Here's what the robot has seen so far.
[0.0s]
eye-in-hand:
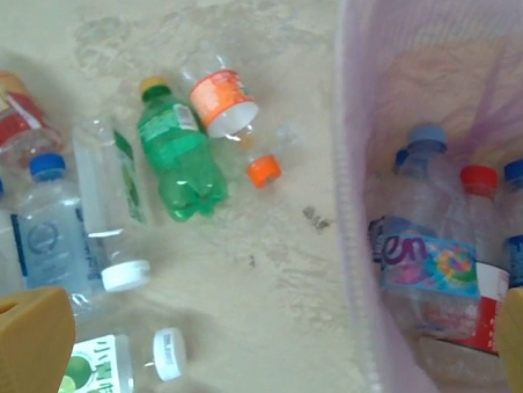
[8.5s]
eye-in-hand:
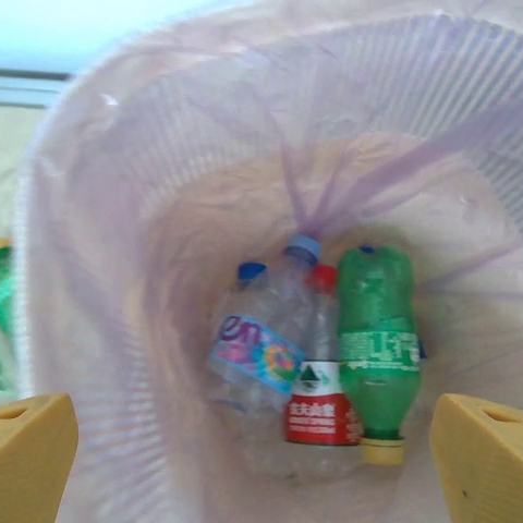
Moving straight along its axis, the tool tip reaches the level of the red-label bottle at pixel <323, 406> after 0.18 meters.
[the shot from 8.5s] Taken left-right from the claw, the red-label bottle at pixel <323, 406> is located 0.06 meters to the right.
